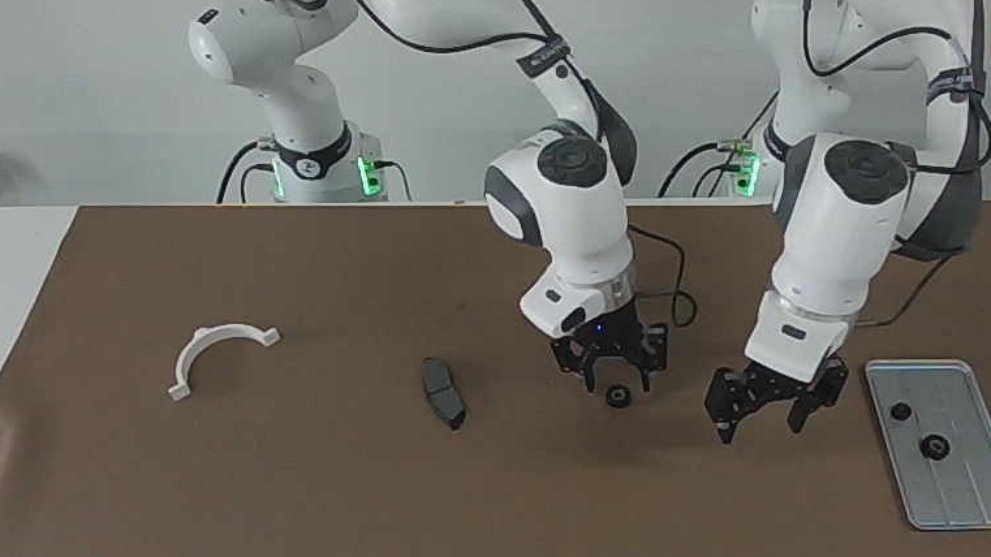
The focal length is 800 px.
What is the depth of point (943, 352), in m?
1.08
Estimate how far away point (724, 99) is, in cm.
185.9
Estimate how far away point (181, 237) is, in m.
1.19
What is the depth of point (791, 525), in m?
0.94
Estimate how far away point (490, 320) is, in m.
1.10
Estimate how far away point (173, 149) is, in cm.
190.9
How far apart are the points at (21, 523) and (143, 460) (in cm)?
14.1
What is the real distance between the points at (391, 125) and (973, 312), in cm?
132.7
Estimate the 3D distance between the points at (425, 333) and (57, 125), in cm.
131.2
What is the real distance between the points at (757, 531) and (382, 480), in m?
0.45
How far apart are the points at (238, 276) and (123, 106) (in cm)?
95.2
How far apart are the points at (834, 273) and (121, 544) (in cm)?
81.7
